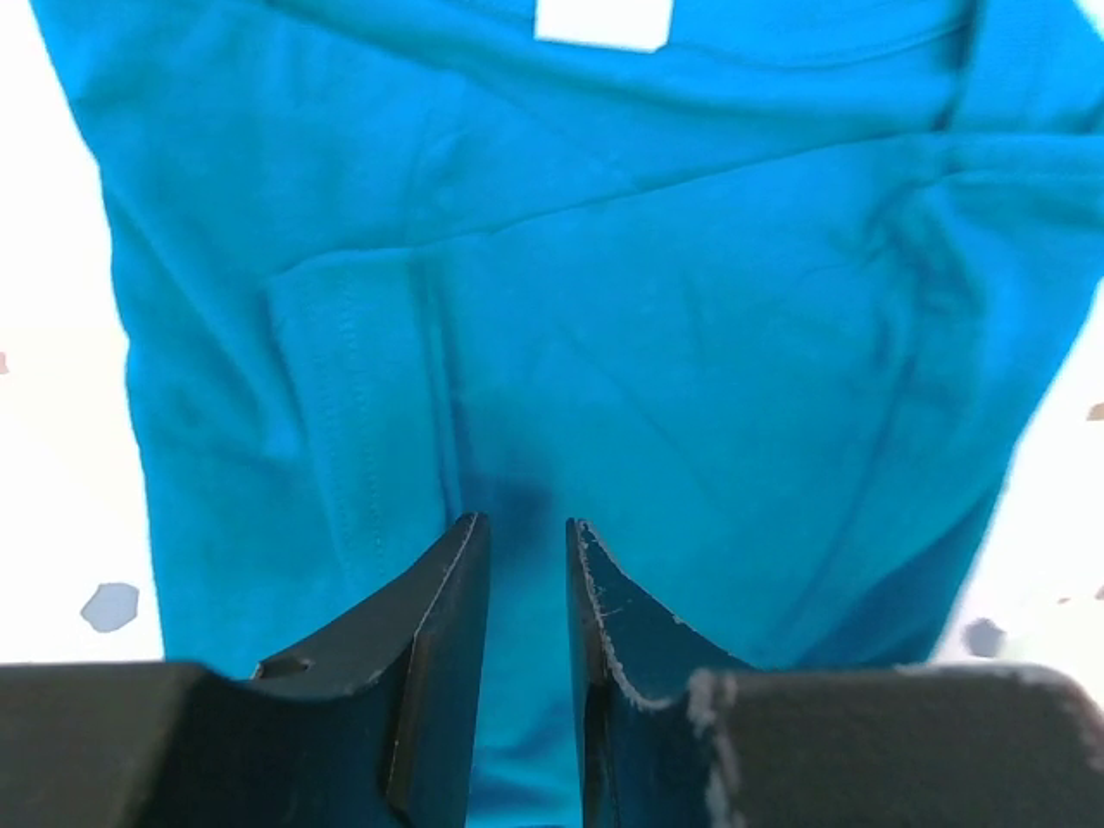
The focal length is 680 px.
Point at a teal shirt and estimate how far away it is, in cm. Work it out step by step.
Location: (690, 311)
Edge pixels: (131, 414), (1032, 414)
Size in pixels = 1032 - 131 = 901 px
Actual size ≈ 21.6 cm
Depth = focal length * actual size / size in pixels = 680 * 21.6 / 901 = 16.3 cm
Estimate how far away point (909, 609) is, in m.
0.185
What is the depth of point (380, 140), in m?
0.144
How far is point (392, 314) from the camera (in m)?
0.151
